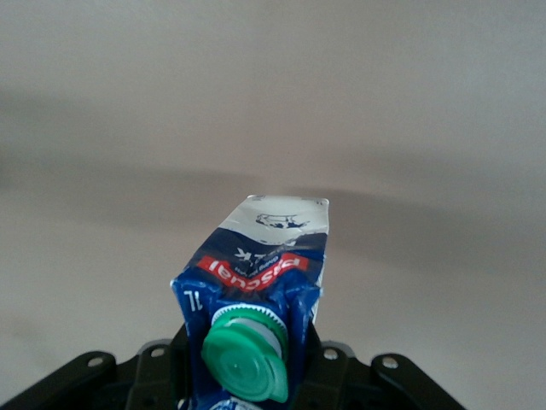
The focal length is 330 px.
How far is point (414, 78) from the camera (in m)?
0.38
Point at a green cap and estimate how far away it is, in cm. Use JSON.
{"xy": [247, 362], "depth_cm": 12.1}
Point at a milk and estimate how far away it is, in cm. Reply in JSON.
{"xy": [260, 266], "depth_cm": 15.1}
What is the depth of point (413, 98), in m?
0.39
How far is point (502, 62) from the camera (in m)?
0.37
